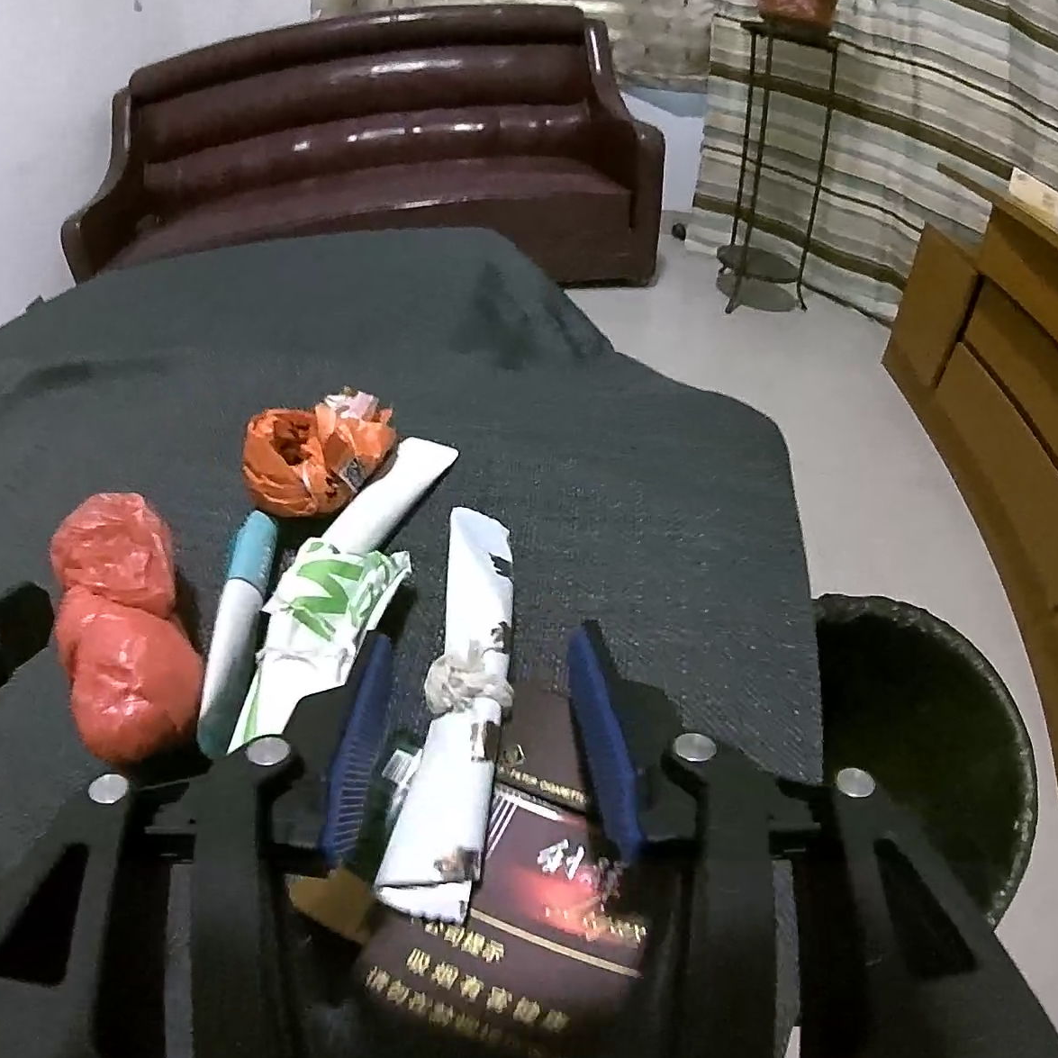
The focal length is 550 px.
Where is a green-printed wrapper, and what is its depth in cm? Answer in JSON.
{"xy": [328, 615], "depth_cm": 14.2}
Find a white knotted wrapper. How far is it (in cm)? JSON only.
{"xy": [476, 624], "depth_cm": 13.4}
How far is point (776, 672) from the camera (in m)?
0.143
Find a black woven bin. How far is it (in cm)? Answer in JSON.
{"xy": [922, 714], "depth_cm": 25.3}
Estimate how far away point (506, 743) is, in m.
0.116
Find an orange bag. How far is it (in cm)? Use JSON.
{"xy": [310, 462], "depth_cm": 18.4}
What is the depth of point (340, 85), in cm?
148.4
